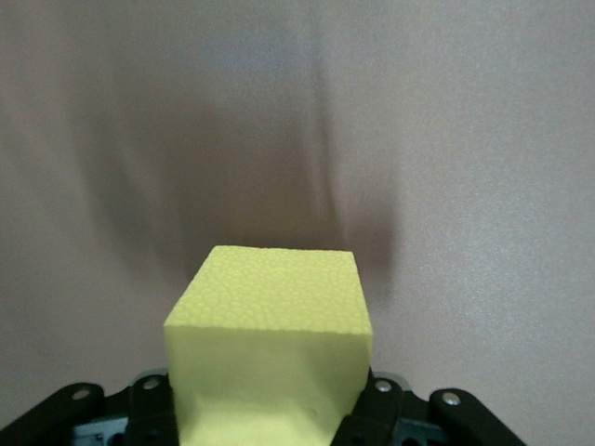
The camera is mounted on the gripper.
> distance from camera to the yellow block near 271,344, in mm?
Depth: 104mm.
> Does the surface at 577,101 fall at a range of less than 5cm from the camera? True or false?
False.
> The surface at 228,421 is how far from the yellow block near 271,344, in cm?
approx 3.1cm
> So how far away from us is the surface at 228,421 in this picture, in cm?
Around 11.1cm.
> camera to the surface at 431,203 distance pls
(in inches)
Roughly 5.9in.
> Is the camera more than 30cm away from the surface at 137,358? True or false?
False.
